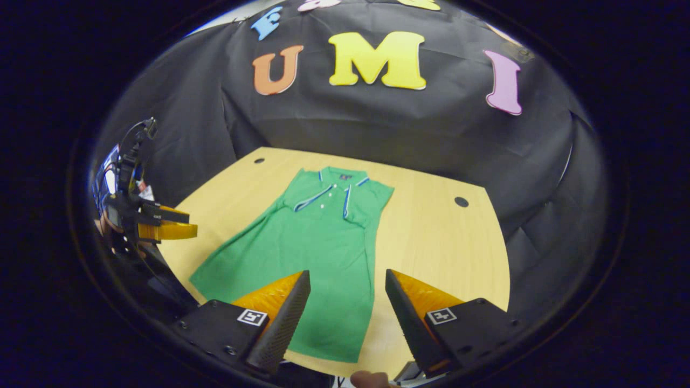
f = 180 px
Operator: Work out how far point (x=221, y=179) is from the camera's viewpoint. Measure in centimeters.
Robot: The camera is 61.3 cm from point (x=221, y=179).
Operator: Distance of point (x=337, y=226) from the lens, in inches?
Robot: 16.0 in, roughly.
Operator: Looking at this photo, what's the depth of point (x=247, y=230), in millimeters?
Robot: It's about 375 mm away.
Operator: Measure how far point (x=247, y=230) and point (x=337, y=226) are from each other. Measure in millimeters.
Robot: Around 227 mm, point to point.
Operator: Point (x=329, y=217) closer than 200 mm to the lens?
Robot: No.
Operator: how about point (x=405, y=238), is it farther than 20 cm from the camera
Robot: Yes.
